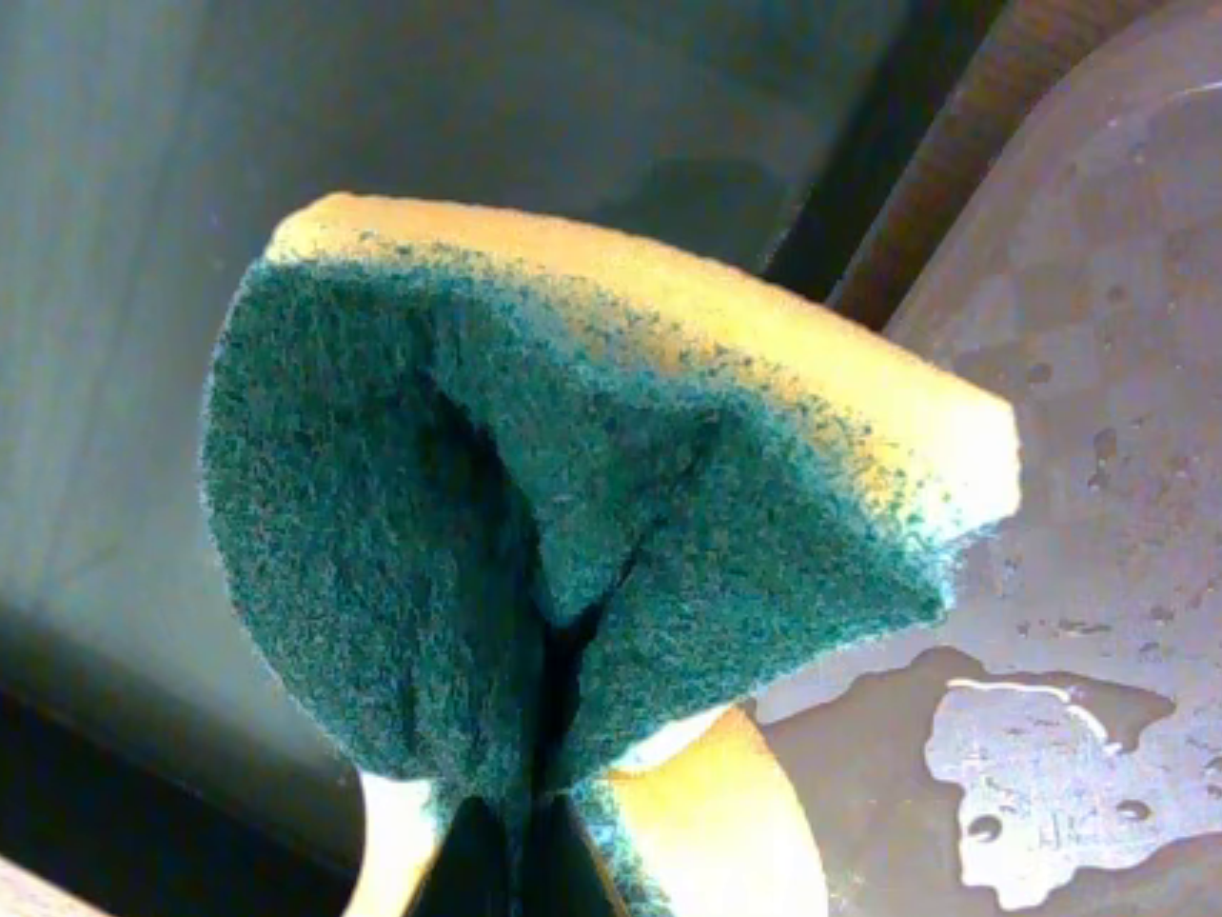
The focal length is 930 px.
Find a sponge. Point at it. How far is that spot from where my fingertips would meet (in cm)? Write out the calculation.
Where the fingertips would meet: at (516, 844), depth ~ 9.5 cm
Sponge: at (595, 484), depth ~ 8.3 cm
Forward = object depth - fingertip depth = 8.3 - 9.5 = -1.2 cm
Right of the fingertips ~ 0.7 cm
Down from the fingertips ~ -3.7 cm
Straight-line distance = sqrt(forward**2 + right**2 + down**2) = sqrt((-1.2)**2 + 0.7**2 + (-3.7)**2) = 4.0 cm
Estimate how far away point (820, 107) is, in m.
0.169
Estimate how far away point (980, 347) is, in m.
0.177
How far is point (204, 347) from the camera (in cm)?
20.0
